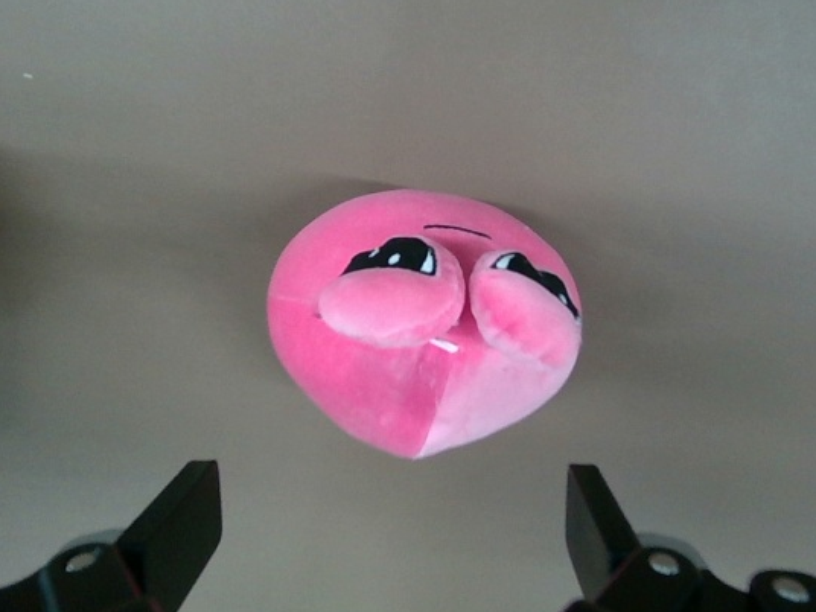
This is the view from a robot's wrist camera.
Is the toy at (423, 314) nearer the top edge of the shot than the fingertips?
Yes.

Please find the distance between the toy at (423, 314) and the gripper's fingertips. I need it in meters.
About 0.075 meters.

